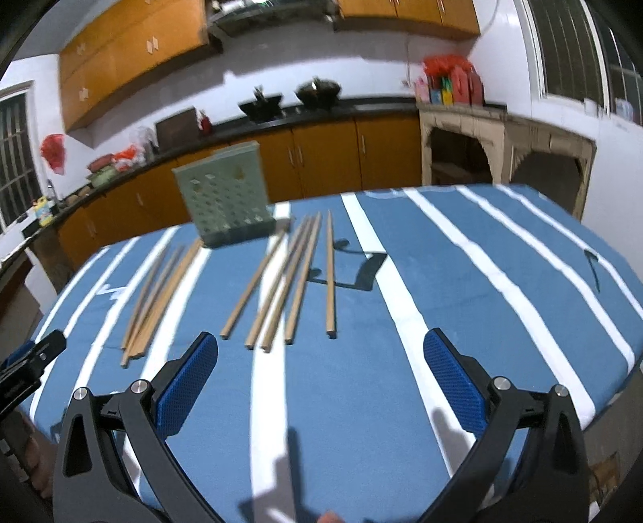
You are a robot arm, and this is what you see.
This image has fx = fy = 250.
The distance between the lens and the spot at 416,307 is 232 millimeters.
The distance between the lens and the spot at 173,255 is 389 millimeters.
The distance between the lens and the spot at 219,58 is 1369 millimeters.
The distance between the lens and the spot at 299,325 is 235 millimeters.
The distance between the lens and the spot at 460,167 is 1190 millimeters.
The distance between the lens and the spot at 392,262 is 299 millimeters.
